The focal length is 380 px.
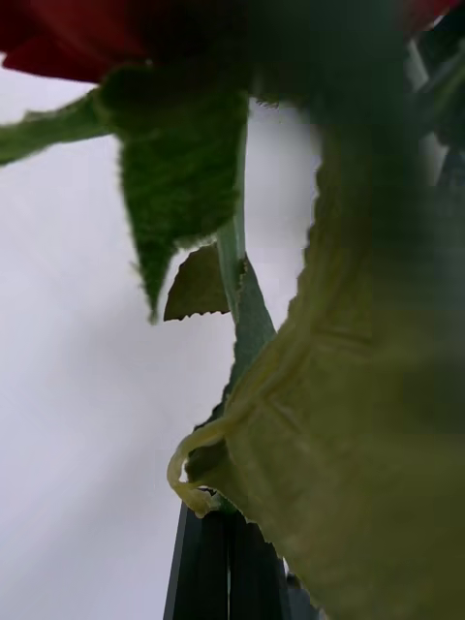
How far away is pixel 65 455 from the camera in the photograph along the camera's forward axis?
25.6 cm

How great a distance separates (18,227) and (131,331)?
0.361 feet

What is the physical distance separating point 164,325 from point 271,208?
0.223 metres

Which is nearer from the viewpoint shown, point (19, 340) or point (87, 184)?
point (19, 340)

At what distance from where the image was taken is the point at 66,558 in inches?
9.66

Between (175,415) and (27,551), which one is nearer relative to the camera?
(27,551)

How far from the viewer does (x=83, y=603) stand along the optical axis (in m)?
0.248

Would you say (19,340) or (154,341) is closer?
(19,340)

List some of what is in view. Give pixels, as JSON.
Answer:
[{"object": "red bloom", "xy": [58, 45]}, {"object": "green stem", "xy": [230, 256]}]

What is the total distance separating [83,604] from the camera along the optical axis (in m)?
0.248

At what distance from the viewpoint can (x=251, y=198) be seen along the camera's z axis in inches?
17.41

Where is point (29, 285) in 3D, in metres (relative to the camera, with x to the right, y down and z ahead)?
(-0.138, -0.017, 0.259)

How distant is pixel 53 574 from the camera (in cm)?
23.9

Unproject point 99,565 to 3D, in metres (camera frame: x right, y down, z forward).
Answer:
(-0.090, 0.176, 0.258)

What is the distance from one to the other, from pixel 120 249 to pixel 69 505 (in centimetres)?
19.2

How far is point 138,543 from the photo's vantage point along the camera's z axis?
0.917 ft

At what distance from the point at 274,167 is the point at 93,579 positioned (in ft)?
1.510

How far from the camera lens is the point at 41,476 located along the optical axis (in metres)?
0.244
